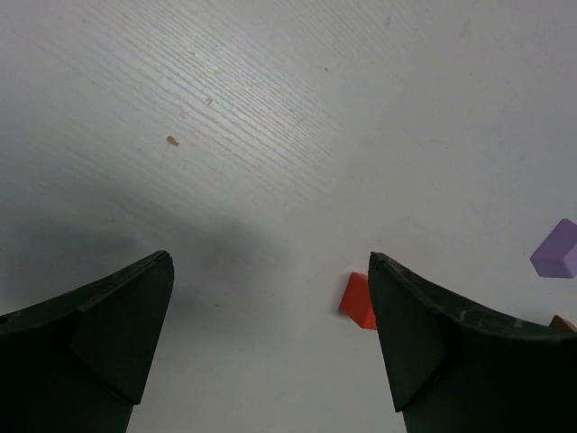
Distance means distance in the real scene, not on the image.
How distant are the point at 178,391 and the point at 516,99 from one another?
1.070ft

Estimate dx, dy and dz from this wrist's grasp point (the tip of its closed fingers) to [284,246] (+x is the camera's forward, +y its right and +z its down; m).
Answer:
(0.082, 0.007, 0.001)

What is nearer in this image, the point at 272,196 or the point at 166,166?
the point at 166,166

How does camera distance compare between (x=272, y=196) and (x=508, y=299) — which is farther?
(x=508, y=299)

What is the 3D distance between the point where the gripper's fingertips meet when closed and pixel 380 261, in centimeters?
4.5

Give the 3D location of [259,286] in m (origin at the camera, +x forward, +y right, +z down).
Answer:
(0.231, -0.015, 0.043)

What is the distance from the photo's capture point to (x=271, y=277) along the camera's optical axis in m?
0.23

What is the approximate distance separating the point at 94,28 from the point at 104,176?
0.232ft

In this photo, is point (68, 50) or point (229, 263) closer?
point (68, 50)

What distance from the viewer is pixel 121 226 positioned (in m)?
0.19

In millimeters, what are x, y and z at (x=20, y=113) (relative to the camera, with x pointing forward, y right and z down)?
(165, -123, -50)

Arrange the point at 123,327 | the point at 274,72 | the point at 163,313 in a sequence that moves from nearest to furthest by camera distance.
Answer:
1. the point at 123,327
2. the point at 163,313
3. the point at 274,72

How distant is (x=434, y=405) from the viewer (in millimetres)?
85

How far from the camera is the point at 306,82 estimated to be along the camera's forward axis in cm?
21.0

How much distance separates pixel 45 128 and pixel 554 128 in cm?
37.0

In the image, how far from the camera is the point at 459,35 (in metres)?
0.24

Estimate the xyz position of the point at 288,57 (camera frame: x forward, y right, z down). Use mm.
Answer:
(203, 4, -94)

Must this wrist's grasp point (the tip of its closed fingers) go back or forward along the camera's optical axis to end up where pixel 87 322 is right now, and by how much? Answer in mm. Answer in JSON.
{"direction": "back", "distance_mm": 65}

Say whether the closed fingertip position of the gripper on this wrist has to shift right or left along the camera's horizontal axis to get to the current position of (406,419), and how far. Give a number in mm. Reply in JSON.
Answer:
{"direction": "right", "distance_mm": 42}

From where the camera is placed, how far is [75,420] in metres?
0.08

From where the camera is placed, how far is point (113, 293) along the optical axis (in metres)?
0.10

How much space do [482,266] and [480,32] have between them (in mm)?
185

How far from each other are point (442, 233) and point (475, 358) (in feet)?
0.76

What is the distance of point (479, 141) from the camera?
269 mm

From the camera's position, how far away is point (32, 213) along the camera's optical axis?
176mm

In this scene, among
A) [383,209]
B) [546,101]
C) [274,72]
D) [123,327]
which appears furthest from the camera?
[546,101]

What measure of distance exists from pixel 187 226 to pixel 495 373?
0.568 feet
